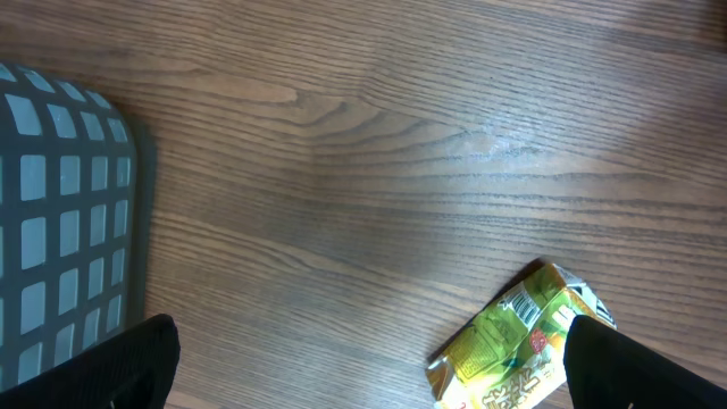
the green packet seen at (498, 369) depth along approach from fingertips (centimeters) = 10.9
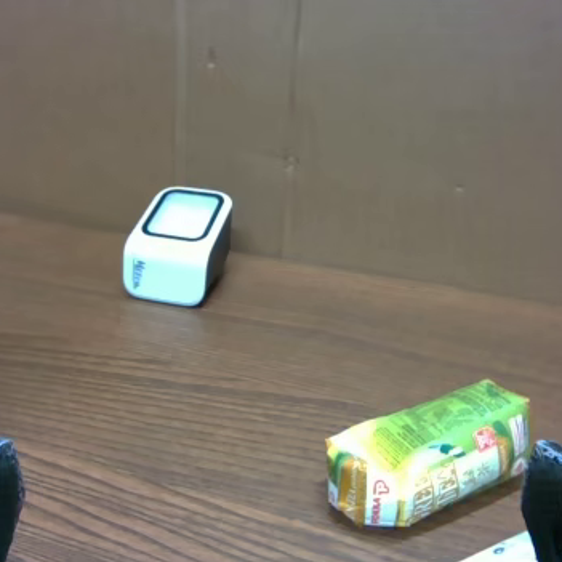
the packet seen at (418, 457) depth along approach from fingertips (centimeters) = 15.5
